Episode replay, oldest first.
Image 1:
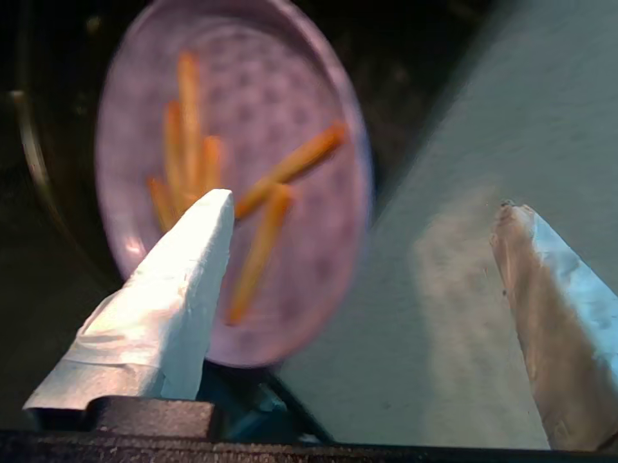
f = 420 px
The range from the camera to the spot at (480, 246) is 8.5 inches.
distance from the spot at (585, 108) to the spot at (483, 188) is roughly 2.2 inches
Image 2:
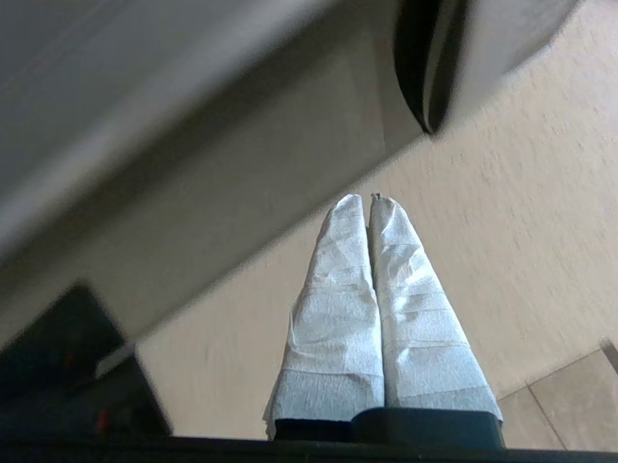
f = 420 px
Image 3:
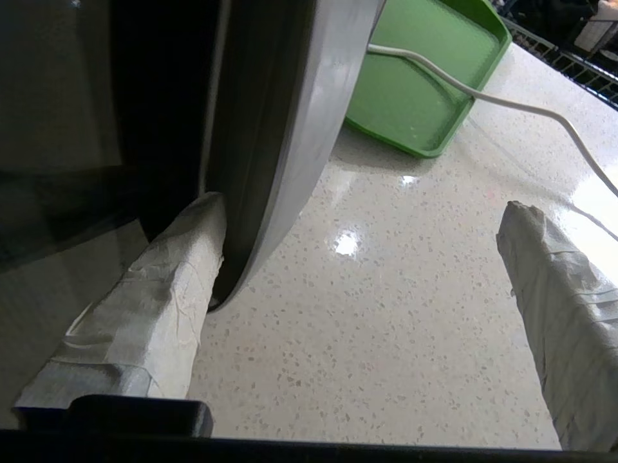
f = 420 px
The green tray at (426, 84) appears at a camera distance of 17.6 inches.
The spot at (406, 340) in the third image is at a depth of 10.8 inches.
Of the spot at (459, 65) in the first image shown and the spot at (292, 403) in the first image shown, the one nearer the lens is the spot at (459, 65) in the first image shown.
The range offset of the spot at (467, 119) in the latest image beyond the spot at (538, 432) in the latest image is 7.0 inches.
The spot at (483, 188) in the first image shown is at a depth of 8.2 inches.
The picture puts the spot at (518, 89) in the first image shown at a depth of 7.5 inches.
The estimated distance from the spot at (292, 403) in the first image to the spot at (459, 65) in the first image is 9.8 inches.
